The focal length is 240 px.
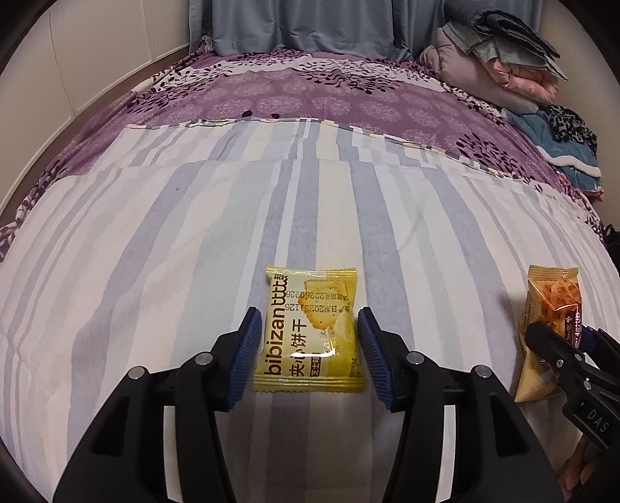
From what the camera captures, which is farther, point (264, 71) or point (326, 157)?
point (264, 71)

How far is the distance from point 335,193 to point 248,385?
0.530ft

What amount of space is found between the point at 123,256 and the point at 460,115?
838 millimetres

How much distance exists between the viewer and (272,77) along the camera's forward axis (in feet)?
1.78

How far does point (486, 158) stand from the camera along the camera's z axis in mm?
402

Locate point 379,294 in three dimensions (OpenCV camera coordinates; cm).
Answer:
(4.4, 2.4, 13.9)

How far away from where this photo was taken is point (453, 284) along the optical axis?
5.61 inches

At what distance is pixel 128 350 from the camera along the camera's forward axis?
10.5 cm

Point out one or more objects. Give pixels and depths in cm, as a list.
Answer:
- purple flowered bedspread [329, 96]: 46.7 cm
- flat yellow biscuit packet [310, 328]: 10.9 cm
- striped sheet [155, 252]: 15.3 cm

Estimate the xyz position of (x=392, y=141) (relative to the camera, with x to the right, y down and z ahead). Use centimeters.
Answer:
(14.9, -19.6, 36.5)

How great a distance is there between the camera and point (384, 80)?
596 millimetres

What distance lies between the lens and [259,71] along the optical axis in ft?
1.91

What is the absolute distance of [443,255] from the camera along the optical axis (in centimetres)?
15.8

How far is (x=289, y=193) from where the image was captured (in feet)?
0.65

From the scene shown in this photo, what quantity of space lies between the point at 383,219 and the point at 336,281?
78 mm

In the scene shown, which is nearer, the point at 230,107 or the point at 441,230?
the point at 441,230

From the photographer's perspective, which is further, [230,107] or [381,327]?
[230,107]

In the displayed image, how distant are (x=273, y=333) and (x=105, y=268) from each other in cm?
15.1
